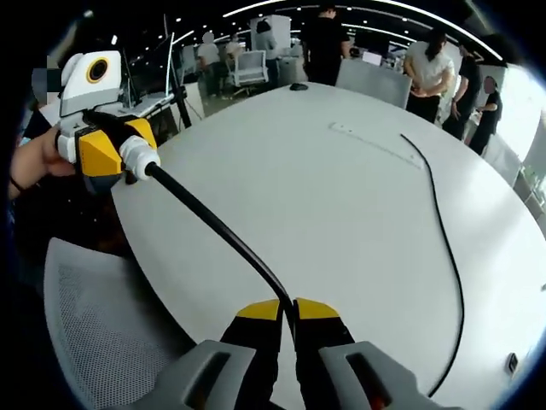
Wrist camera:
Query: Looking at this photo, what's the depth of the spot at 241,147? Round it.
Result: Approximately 43 cm
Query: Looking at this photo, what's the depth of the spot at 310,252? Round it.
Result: Approximately 25 cm
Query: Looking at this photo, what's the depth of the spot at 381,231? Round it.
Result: Approximately 26 cm
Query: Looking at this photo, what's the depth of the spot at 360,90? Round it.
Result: Approximately 81 cm
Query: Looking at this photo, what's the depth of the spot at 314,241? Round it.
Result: Approximately 26 cm
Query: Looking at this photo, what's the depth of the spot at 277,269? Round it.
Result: Approximately 24 cm
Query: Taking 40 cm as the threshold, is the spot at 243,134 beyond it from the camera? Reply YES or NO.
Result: YES
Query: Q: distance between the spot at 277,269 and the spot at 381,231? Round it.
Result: Approximately 18 cm
